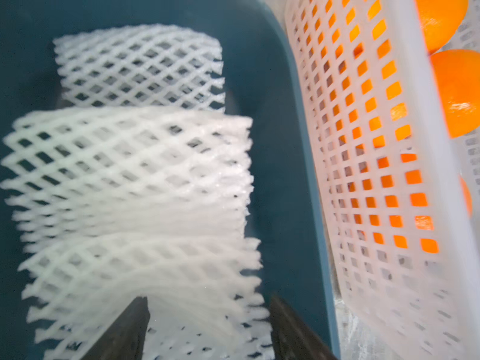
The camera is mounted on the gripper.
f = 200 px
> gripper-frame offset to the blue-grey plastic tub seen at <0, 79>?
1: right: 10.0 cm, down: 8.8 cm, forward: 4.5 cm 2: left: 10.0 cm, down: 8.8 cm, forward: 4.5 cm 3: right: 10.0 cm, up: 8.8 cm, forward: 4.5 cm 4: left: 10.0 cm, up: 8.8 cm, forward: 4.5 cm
4
